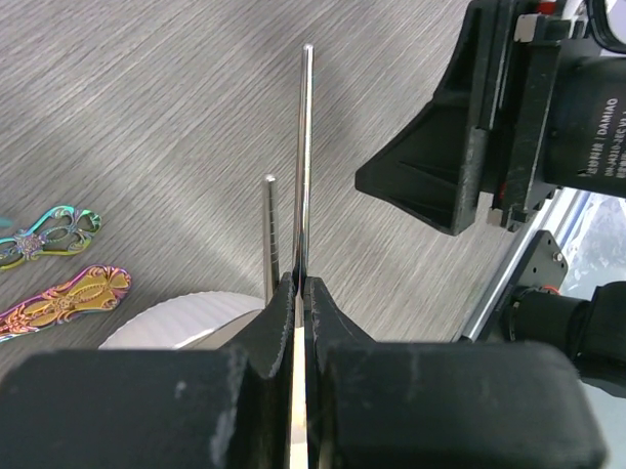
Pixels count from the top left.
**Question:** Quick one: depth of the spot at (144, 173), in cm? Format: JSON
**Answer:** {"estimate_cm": 22.7}

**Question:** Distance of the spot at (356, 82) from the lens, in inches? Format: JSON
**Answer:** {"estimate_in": 11.9}

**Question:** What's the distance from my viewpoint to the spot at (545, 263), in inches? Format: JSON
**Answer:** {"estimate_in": 17.1}

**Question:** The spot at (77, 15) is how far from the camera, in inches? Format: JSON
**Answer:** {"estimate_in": 8.1}

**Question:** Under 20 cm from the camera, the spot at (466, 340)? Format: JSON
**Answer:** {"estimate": false}

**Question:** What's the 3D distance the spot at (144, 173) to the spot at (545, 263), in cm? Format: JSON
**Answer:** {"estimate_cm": 41.0}

